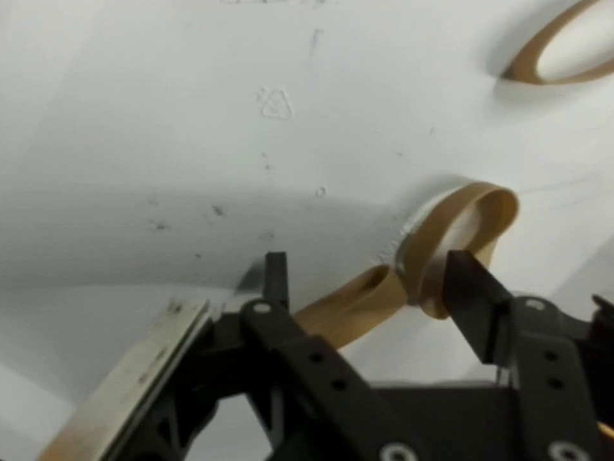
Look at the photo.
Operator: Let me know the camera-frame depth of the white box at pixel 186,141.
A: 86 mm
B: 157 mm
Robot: B
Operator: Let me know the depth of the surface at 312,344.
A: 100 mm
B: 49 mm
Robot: A
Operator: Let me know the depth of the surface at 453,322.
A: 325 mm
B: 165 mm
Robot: B
